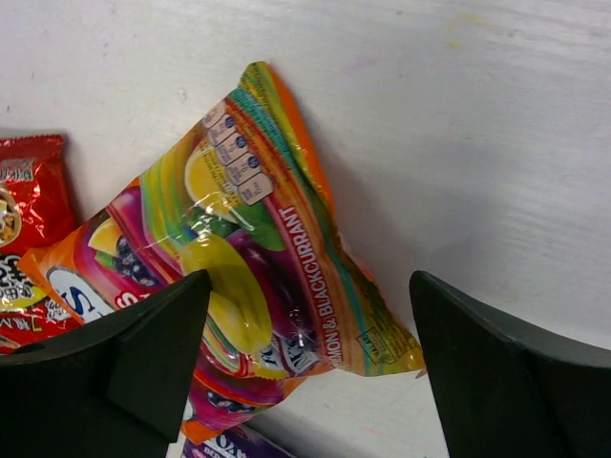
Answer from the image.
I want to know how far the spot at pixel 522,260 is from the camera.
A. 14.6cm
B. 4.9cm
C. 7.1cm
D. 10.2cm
A
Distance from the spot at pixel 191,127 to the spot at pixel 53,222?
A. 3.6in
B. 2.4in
A
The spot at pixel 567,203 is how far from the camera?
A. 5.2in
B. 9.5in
A
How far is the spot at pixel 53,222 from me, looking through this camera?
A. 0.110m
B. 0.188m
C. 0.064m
B
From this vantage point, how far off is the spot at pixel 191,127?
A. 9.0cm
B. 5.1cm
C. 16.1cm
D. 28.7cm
C
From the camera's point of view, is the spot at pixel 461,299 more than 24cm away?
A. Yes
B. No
B
